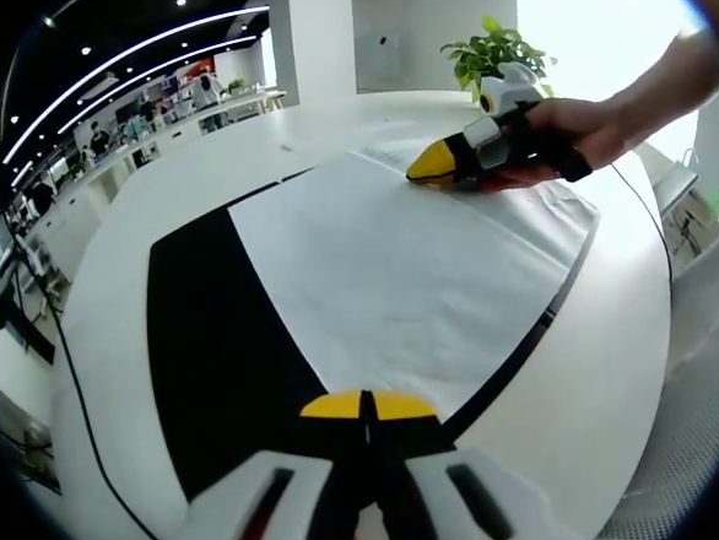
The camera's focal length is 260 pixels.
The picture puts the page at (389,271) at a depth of 17.7 centimeters.
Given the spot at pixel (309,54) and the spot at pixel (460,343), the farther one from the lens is the spot at pixel (309,54).
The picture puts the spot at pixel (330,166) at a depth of 31.2 centimeters.
